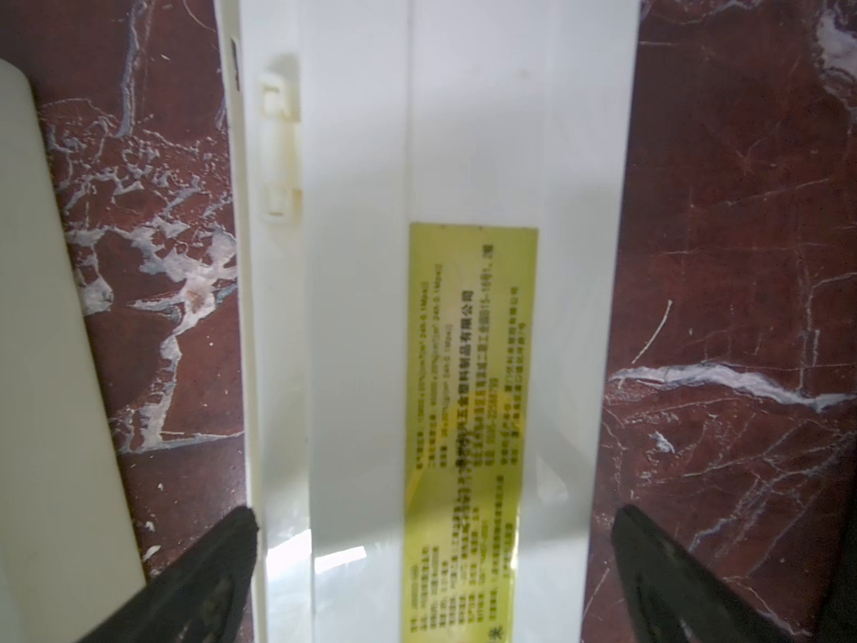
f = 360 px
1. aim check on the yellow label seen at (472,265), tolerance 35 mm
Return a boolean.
False
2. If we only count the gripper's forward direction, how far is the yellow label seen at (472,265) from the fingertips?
The yellow label seen at (472,265) is 1.4 cm ahead.
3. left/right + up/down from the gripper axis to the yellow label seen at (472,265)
To center the yellow label seen at (472,265) on the tool axis, the gripper moves 0.8 cm right and 6.2 cm up.
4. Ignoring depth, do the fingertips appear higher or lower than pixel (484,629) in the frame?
The fingertips are higher in the frame.
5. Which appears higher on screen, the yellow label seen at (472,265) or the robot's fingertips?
In the image, the yellow label seen at (472,265) appears higher than the robot's fingertips.
